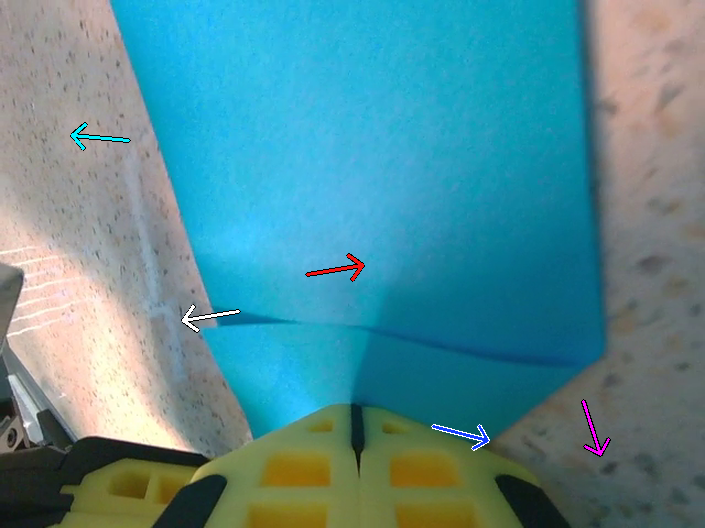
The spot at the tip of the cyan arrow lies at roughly 6.7 in from the camera.
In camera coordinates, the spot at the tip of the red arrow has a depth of 3.2 in.
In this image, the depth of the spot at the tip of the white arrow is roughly 5.7 in.
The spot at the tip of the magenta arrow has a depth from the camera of 2.4 in.
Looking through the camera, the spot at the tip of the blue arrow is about 2.9 in away.
